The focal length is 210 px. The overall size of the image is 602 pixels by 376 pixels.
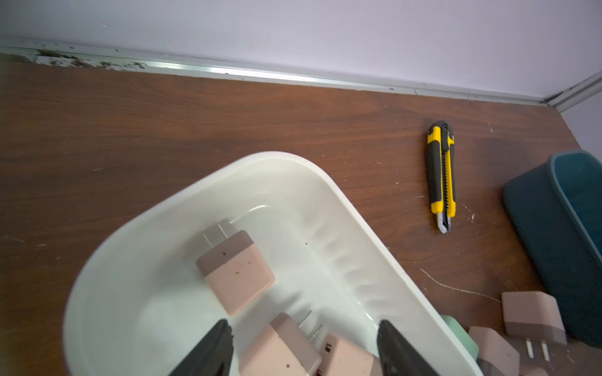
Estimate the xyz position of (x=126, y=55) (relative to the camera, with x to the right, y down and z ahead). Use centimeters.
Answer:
(-18.5, -14.8, 22.3)

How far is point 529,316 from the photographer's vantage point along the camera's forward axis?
0.746 ft

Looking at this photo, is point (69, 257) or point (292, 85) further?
point (292, 85)

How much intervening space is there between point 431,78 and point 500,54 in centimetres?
11.1

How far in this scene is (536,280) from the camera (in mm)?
293

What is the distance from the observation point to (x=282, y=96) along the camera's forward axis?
0.263m

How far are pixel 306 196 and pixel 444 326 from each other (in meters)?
0.133

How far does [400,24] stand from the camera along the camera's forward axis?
0.270 metres

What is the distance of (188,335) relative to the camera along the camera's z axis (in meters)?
0.154

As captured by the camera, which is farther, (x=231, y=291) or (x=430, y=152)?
(x=430, y=152)

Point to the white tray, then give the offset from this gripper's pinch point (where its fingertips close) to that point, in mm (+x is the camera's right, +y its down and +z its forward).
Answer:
(137, 277), offset (-102, -8, 35)

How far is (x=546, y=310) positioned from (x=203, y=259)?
1.124 feet

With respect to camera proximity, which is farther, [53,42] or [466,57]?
[466,57]

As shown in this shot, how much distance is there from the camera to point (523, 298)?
23.8cm

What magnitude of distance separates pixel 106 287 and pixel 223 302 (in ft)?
0.215

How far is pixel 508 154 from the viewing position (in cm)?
38.0

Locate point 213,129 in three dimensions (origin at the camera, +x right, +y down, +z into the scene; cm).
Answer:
(-9.1, -7.3, 22.0)

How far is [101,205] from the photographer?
0.167 m
